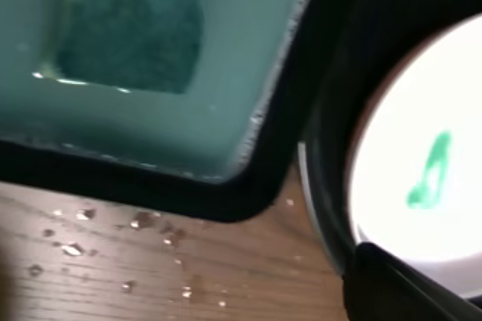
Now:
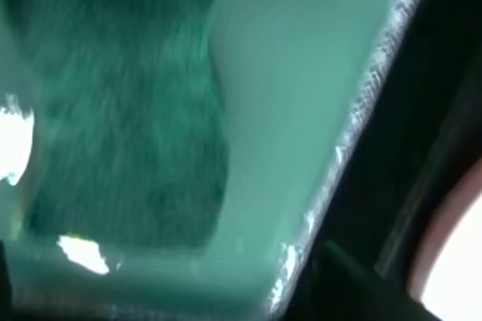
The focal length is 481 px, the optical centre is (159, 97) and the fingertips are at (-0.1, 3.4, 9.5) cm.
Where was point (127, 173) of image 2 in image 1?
[129, 21]
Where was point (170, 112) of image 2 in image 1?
out of view
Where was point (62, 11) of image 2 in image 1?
out of view
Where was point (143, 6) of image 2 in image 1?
out of view
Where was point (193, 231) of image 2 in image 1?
[178, 80]
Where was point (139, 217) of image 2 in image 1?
[138, 55]
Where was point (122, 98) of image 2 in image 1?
out of view
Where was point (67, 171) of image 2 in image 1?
[86, 20]
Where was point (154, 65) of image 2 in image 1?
out of view
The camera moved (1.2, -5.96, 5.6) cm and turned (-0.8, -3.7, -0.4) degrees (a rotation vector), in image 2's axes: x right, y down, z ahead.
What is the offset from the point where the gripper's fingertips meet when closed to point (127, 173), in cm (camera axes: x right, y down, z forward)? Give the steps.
In image 1: (129, 21)
Lens distortion: small
With the camera's turn undone = (129, 21) rotated by (0.8, 3.7, 0.4) degrees = (161, 14)
Shift in y = 14 - 173 = -159 px
Pixels from centre = 14 - 97 = -83 px
Depth = (focal length × move down - pixels from centre × move ahead) / shift = (481 × (-5.96) - (-83) × 5.6) / (-159) = (-2866.76 - (-464.8)) / (-159) = -2401.96 / (-159) = 15.1 cm
Right of the camera = (x - centre x) × depth / focal length = (127 - 159) × 15.1 / 481 = -1.0 cm
Down from the camera = (y - centre y) × depth / focal length = (173 - 97) × 15.1 / 481 = 2.4 cm
Offset = (right, down, depth) - fingertips = (-1.0, 2.4, 15.1) - (-0.1, 3.4, 9.5) = (-0.9, -1.0, 5.6) cm
Between the fingers? no
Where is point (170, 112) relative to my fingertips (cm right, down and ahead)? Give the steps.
In image 1: out of view, so can't triangulate
Estimated depth ≈ 15.1 cm
Right of the camera = (x - centre x) × depth / focal length = (170 - 159) × 15.1 / 481 = 0.3 cm
Down from the camera = (y - centre y) × depth / focal length = (112 - 97) × 15.1 / 481 = 0.5 cm
Offset = (right, down, depth) - fingertips = (0.3, 0.5, 15.1) - (-0.1, 3.4, 9.5) = (0.4, -2.9, 5.6) cm
Between the fingers? no
